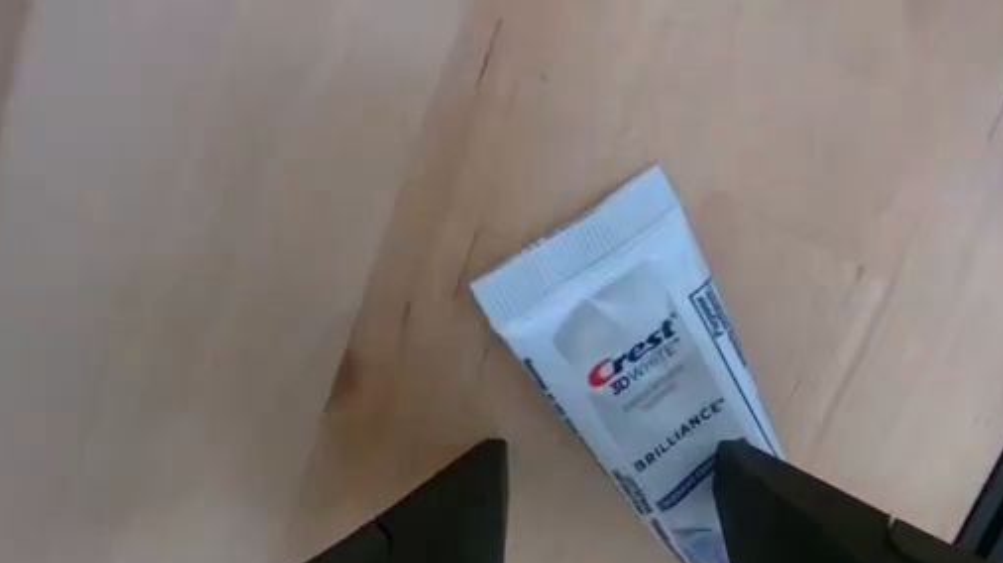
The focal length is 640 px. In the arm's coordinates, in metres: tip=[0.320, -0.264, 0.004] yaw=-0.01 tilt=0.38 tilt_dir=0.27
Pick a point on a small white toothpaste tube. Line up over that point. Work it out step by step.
Small white toothpaste tube: pixel (637, 389)
Where the gripper would land: (617, 474)
Offset right in the image ≈ 0.002 m
Offset up in the image ≈ 0.016 m
Image right, in the arm's axes = (cos(yaw), sin(yaw)) = (cos(-0.01), sin(-0.01)) = (1.000, -0.010)
Image up, in the arm's axes = (-sin(yaw), cos(yaw)) = (0.010, 1.000)
Move = offset right × image right + offset up × image up = 0.002 × (1.000, -0.010) + 0.016 × (0.010, 1.000) = (0.002, 0.016) m
Target = tip + move = (0.320, -0.264) + (0.002, 0.016) = (0.322, -0.248) m
Length of the move = √(0.002² + 0.016²) = 0.016 m
Lined up before moving (within 0.02 m)? 0.016 < 0.02, so yes
